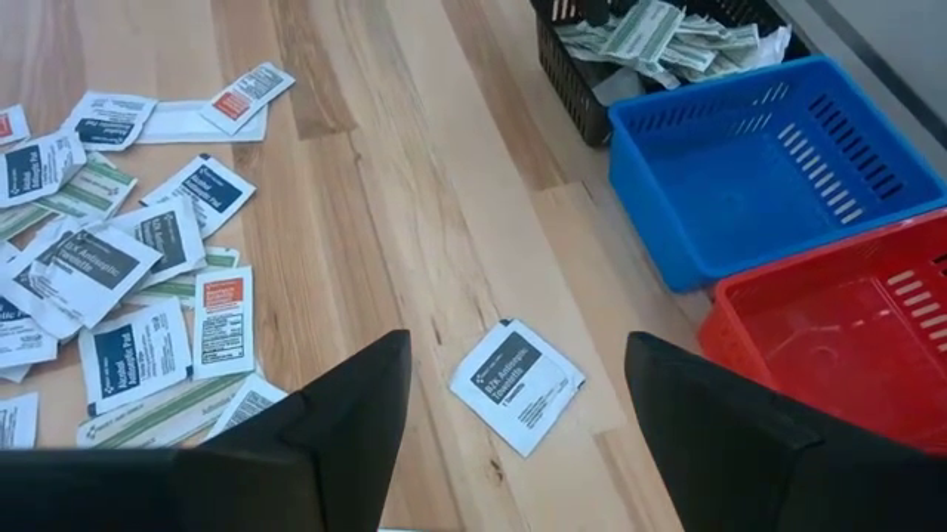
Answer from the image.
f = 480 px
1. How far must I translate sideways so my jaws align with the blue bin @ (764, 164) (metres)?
right by 0.185m
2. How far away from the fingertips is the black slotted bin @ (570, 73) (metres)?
0.245m
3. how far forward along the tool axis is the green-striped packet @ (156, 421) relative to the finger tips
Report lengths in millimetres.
101mm
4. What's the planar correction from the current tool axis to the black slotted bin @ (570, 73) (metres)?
right by 0.050m, then up by 0.064m
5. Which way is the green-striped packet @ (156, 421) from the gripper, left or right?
left
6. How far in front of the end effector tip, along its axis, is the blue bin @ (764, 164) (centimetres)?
23.2cm
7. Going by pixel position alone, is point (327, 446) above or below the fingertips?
below
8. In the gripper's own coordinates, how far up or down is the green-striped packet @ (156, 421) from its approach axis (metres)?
down by 0.102m
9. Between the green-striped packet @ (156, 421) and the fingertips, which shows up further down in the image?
the green-striped packet @ (156, 421)
